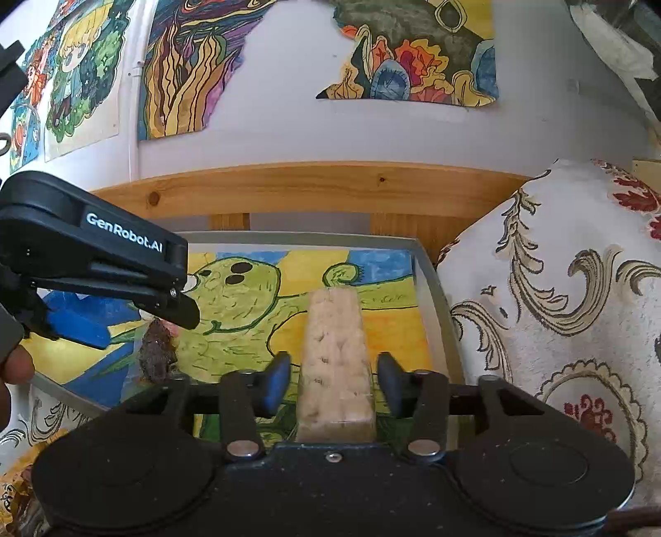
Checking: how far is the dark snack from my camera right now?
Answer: approximately 19.6 cm
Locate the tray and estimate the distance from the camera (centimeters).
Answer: [438, 289], 21.9 cm
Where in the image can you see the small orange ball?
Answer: There isn't a small orange ball in this view.
